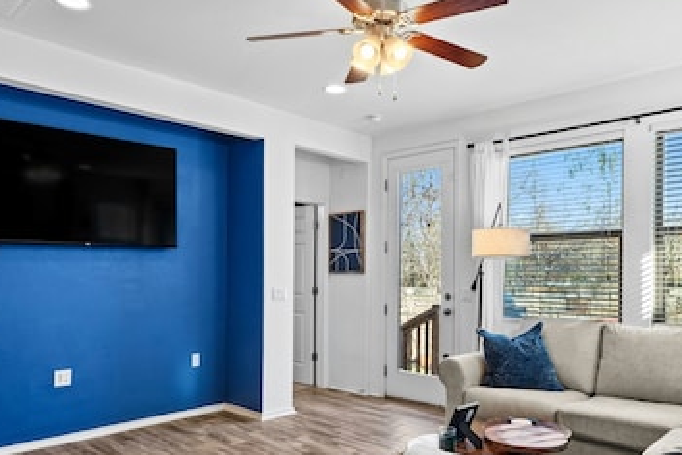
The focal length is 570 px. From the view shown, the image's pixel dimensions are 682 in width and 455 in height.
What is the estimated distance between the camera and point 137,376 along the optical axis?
4437 millimetres

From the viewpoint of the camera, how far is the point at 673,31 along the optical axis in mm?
3269

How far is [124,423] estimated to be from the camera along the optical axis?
433 cm

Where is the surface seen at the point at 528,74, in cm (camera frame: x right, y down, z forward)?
(132, -106, 397)

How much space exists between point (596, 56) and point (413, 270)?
244 centimetres

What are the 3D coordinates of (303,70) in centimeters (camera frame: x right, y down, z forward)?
(-25, -106, 398)

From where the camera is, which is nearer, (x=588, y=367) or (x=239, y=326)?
(x=588, y=367)

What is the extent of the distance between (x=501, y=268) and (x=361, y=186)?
1755 mm

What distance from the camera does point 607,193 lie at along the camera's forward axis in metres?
4.14

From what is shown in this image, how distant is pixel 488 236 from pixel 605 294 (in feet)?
3.27

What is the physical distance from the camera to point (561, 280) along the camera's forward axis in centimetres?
434

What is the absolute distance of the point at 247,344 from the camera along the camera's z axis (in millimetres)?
4832

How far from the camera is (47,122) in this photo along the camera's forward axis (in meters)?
4.05

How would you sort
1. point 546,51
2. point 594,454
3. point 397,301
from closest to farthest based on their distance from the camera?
point 594,454, point 546,51, point 397,301

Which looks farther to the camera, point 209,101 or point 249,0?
point 209,101

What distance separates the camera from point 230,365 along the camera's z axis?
5.01 meters

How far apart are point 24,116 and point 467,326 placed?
3673 mm

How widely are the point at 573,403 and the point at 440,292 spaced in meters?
2.01

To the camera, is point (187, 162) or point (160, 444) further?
point (187, 162)

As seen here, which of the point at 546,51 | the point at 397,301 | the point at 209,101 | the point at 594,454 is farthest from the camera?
the point at 397,301

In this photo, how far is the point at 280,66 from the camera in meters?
3.93

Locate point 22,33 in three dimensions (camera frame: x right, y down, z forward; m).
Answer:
(-1.88, -1.14, 3.56)

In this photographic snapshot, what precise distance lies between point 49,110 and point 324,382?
11.7 ft
